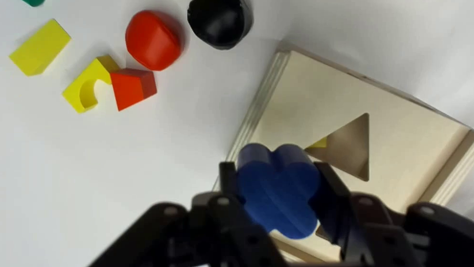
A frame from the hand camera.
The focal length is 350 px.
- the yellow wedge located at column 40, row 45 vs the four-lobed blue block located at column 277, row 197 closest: four-lobed blue block
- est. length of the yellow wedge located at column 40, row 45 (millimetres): 66
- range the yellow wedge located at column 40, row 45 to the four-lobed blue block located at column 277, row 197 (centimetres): 34.6
